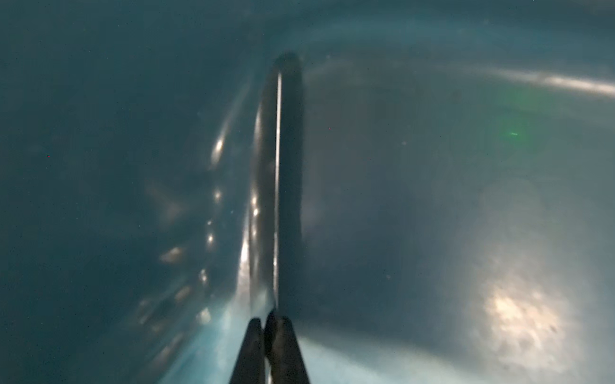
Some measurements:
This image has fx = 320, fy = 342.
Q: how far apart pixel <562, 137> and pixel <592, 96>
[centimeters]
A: 0.9 centimeters
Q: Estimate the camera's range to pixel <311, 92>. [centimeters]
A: 8.0 centimeters
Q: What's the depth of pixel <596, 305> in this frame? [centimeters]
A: 8.3 centimeters
